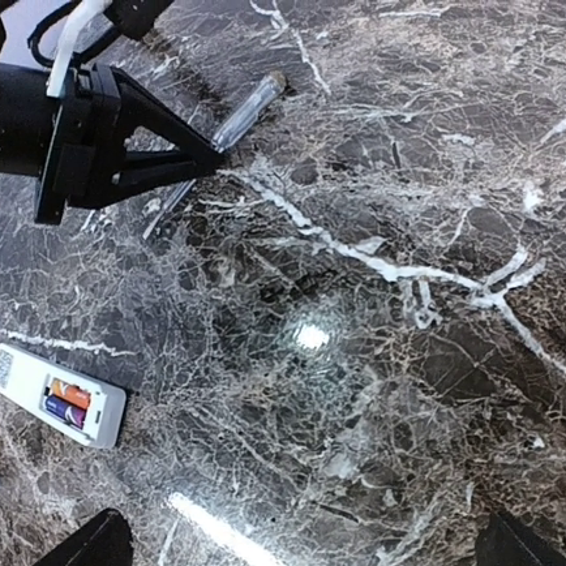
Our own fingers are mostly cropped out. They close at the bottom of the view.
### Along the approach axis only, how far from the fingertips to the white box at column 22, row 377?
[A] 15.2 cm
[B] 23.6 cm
[A]

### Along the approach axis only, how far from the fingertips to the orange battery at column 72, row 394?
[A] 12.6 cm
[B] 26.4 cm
[A]

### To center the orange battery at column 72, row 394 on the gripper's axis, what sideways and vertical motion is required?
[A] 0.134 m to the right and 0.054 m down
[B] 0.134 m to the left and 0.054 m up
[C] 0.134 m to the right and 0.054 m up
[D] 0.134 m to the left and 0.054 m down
[D]

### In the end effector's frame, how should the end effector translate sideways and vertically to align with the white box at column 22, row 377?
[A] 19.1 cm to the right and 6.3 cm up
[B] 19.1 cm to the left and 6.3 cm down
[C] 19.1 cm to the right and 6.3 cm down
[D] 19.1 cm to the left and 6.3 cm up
[B]

